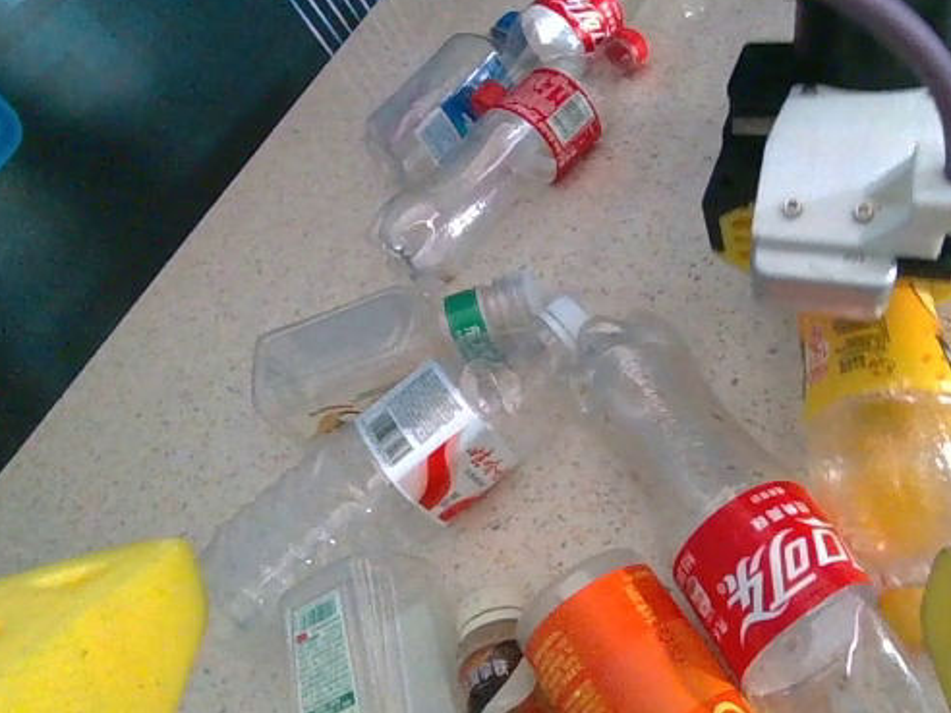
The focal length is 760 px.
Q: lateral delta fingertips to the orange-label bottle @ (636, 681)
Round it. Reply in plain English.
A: Just about 1 in to the right.
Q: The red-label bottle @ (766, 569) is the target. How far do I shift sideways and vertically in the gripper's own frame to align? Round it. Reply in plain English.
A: Go 3 in to the right and 5 in down.
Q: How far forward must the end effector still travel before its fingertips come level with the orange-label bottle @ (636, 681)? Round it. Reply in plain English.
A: I'd say 4 in.
